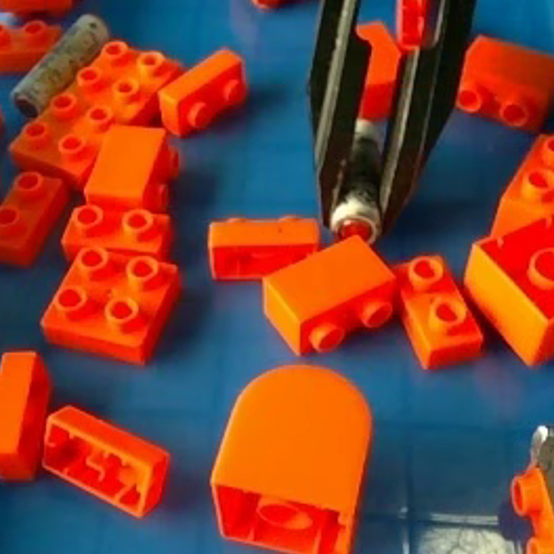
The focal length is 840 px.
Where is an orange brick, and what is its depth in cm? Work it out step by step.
Pixel: (110, 307)
Opposite edges: (60, 291), (166, 316)
Span in pixels = sqrt((166 - 60)^2 + (316 - 291)^2) = 109 px
Actual span: about 3.0 cm
Distance = focal length * actual span / span in pixels = 840 * 3.0 / 109 = 23.1 cm
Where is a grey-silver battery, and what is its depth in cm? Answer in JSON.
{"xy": [82, 40], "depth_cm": 28.8}
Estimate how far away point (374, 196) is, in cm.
22.9
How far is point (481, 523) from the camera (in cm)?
19.2
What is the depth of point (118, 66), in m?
0.282
